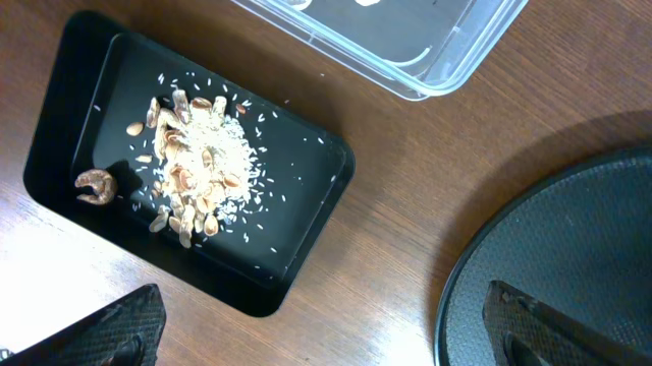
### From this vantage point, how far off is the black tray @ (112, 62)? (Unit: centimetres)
Approximately 30.8 centimetres

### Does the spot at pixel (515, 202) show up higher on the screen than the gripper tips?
Yes

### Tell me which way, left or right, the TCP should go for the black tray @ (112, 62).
Left

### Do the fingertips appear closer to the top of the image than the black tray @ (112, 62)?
No

